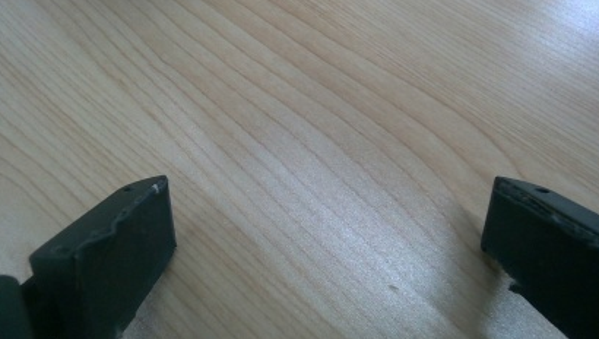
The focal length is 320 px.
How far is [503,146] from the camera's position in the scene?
11.1cm

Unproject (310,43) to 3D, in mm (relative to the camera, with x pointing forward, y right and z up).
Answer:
(134, 5, 54)

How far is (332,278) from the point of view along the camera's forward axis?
0.092m

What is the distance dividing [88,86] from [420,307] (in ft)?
0.464

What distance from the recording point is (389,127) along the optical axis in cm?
11.5

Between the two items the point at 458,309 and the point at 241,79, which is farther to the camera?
the point at 241,79

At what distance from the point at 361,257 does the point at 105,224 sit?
6.7 centimetres

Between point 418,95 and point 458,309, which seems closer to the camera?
point 458,309

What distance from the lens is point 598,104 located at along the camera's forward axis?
119 mm

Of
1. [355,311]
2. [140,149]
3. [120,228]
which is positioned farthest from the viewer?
[140,149]

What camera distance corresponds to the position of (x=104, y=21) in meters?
0.141

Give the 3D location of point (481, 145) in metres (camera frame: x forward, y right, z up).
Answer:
(0.112, 0.064, 0.009)

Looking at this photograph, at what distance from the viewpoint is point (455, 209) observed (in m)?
0.101

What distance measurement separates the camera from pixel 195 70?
0.418 ft

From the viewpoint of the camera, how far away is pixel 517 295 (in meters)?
0.089

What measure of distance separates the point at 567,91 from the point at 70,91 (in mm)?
193

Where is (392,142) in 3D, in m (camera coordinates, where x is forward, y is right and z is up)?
(0.112, 0.033, 0.010)

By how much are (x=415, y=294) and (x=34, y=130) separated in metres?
0.141

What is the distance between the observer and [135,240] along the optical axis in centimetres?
6.7

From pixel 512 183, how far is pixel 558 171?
0.158 ft

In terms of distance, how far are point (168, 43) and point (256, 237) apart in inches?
3.69

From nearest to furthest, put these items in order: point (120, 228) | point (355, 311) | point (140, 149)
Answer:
point (120, 228) < point (355, 311) < point (140, 149)

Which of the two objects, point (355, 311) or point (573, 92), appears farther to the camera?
point (573, 92)
